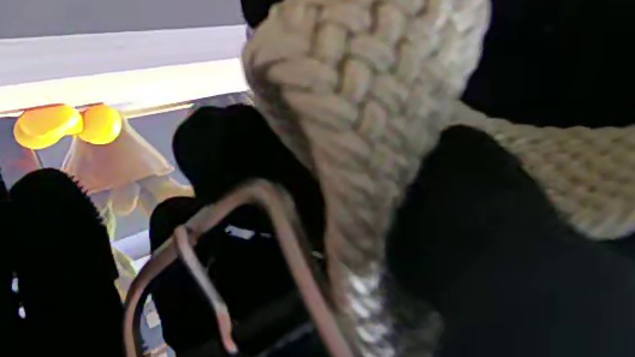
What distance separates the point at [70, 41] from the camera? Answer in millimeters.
456 mm.

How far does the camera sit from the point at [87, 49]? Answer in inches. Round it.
18 in.

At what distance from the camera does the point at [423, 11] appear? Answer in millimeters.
100 mm.

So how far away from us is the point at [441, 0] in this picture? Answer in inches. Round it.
4 in.

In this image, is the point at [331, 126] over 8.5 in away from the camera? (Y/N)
N.

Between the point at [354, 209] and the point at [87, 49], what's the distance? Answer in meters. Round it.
0.42 m.

